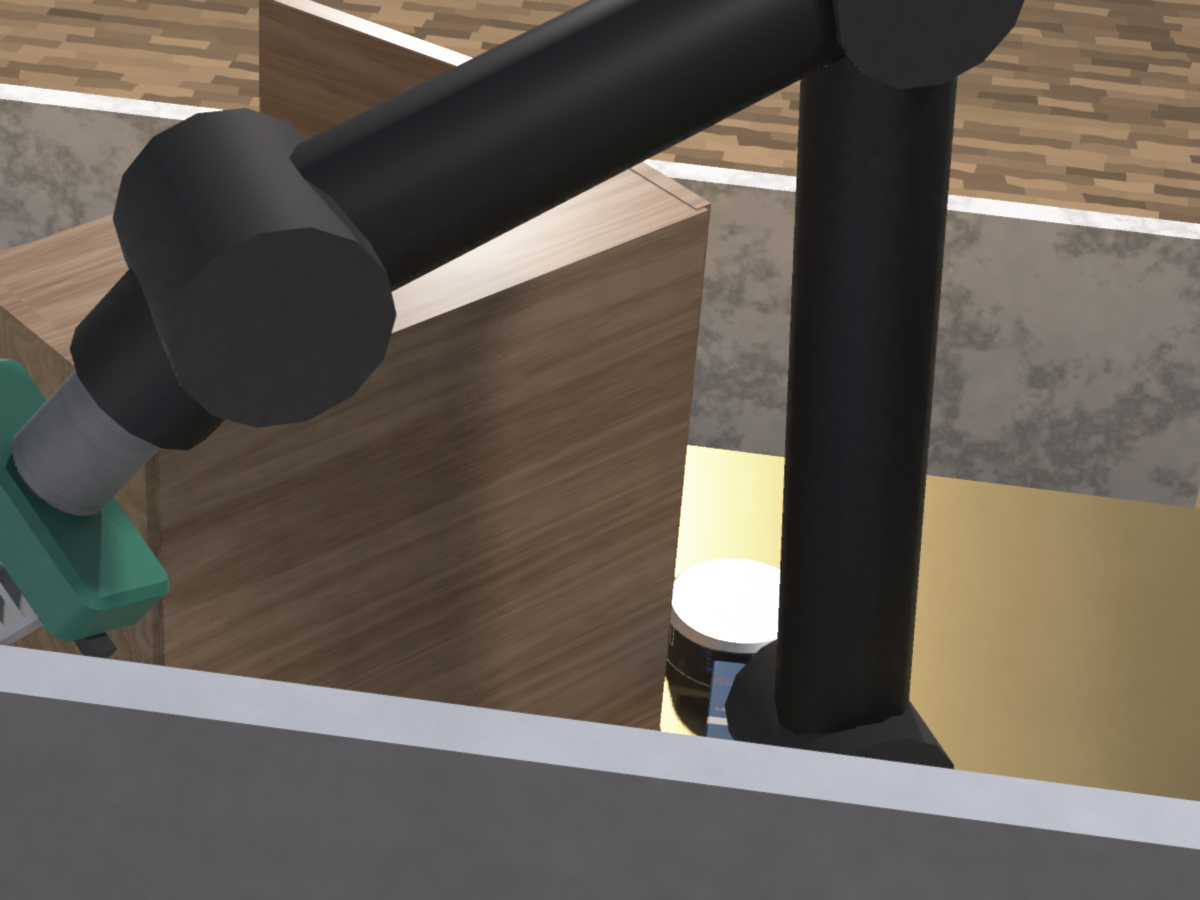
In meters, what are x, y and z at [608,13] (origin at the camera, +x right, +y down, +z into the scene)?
(0.003, -0.166, 1.102)

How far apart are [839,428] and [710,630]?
35.2cm

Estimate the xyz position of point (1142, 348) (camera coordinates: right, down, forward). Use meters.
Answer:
(0.356, -0.067, 1.908)

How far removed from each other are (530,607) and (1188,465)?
666mm

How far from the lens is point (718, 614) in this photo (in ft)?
5.294

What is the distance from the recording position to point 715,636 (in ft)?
5.240

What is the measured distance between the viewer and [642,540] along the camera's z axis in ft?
4.881

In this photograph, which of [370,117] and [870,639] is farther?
[870,639]

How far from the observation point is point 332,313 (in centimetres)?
104.0

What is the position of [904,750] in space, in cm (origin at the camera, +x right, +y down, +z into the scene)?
(14.3, 14.2, 136.9)

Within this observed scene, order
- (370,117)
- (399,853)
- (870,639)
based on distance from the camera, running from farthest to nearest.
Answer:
(870,639)
(370,117)
(399,853)

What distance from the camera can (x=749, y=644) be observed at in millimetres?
1594

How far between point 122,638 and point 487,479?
191 mm

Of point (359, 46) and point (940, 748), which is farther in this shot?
point (359, 46)

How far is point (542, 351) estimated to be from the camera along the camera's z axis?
1.363m

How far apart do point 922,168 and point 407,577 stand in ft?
1.105

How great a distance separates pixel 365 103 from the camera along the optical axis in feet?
5.081

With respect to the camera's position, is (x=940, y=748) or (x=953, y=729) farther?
(x=953, y=729)

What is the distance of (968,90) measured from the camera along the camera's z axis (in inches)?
162.44

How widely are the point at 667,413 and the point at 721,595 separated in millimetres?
206

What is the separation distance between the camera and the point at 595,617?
149.2 centimetres

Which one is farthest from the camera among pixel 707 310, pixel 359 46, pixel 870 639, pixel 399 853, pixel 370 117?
pixel 707 310

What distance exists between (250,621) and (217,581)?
0.035 m
